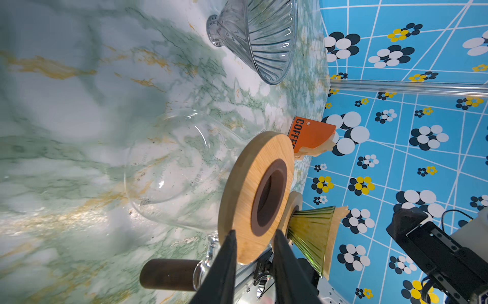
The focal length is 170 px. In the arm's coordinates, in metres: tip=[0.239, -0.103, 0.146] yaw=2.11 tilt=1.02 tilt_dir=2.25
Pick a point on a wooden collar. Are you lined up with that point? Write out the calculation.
Wooden collar: at (244, 210)
Going straight down, the gripper lands at: (224, 223)
Error right in the picture: about 0.011 m
Error up in the picture: about 0.003 m
Picture right, in the arm's axes = (cos(yaw), sin(yaw)) = (cos(2.11), sin(2.11)) = (-0.513, 0.858)
Picture up, in the arm's axes = (-sin(yaw), cos(yaw)) = (-0.858, -0.513)
Move = error right * picture right + error up * picture up = 0.011 * (-0.513, 0.858) + 0.003 * (-0.858, -0.513) = (-0.008, 0.008) m
Target = tip + move = (0.239, -0.103) + (-0.008, 0.008) = (0.231, -0.095) m
Distance to move = sqrt((-0.008)^2 + 0.008^2) = 0.011 m
Lined up (within 0.02 m)? 0.011 < 0.02, so yes
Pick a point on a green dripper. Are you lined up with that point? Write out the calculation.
Green dripper: at (308, 232)
Going straight down, the gripper lands at: (224, 223)
Error right in the picture: about 0.138 m
Error up in the picture: about -0.116 m
Picture right, in the arm's axes = (cos(yaw), sin(yaw)) = (cos(2.11), sin(2.11)) = (-0.513, 0.858)
Picture up, in the arm's axes = (-sin(yaw), cos(yaw)) = (-0.858, -0.513)
Move = error right * picture right + error up * picture up = 0.138 * (-0.513, 0.858) + (-0.116) * (-0.858, -0.513) = (0.029, 0.178) m
Target = tip + move = (0.239, -0.103) + (0.029, 0.178) = (0.268, 0.075) m
Distance to move = sqrt(0.029^2 + 0.178^2) = 0.180 m
Lined up (within 0.02 m)? 0.180 >= 0.02, so no
